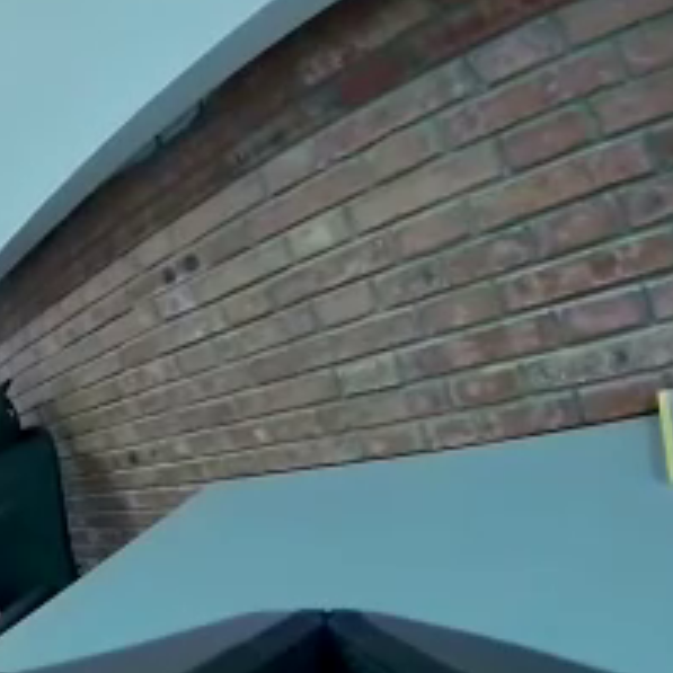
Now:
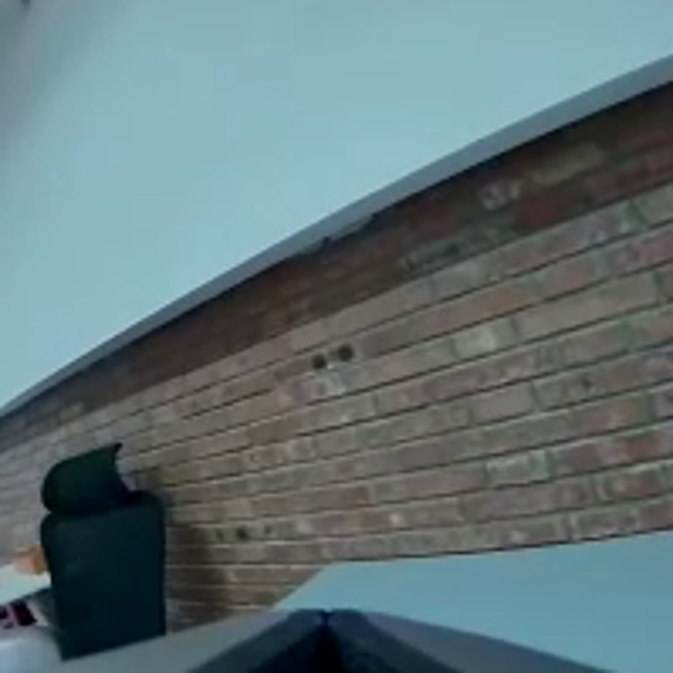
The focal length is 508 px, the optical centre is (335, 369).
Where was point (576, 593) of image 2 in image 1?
[409, 513]
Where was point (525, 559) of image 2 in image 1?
[380, 472]
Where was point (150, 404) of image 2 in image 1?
[35, 336]
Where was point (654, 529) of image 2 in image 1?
[515, 436]
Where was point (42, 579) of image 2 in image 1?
out of view
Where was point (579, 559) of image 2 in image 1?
[430, 472]
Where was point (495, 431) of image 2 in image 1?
[340, 335]
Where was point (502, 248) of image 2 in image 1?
[327, 129]
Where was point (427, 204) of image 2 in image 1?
[249, 89]
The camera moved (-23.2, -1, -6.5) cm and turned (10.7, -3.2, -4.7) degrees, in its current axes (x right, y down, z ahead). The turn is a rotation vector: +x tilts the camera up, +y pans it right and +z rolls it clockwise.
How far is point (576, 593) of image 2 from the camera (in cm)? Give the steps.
Match in image 1: (409, 513)
Lens distortion: too large to triangulate
Depth ≈ 64.6 cm
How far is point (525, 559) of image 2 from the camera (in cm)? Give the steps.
Match in image 1: (380, 472)
Lens distortion: too large to triangulate
Depth ≈ 81.9 cm
